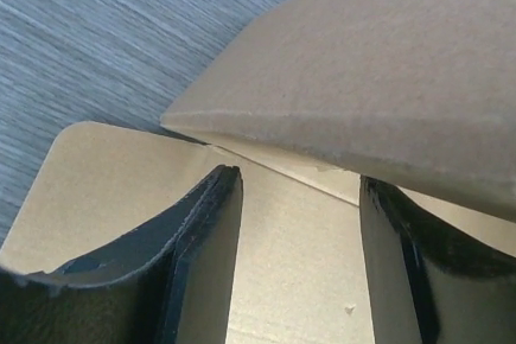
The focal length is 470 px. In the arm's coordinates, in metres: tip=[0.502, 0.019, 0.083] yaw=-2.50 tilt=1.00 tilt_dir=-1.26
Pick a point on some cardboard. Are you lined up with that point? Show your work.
Cardboard: pixel (299, 336)
Where the gripper would land if lowered straight down: (235, 171)
Gap right in the image ≈ 0.034 m
Gap up in the image ≈ -0.079 m
Image right, in the arm's axes = (cos(yaw), sin(yaw)) = (cos(-2.50), sin(-2.50)) = (-0.801, -0.598)
Image up, in the arm's axes = (-sin(yaw), cos(yaw)) = (0.598, -0.801)
Move = gap right × image right + gap up × image up = 0.034 × (-0.801, -0.598) + (-0.079) × (0.598, -0.801) = (-0.074, 0.043) m
Target = tip + move = (0.502, 0.019) + (-0.074, 0.043) = (0.428, 0.062) m
Length of the move = √((-0.074)² + 0.043²) = 0.086 m
Lined up (within 0.02 m)? 0.086 ≥ 0.02, so no
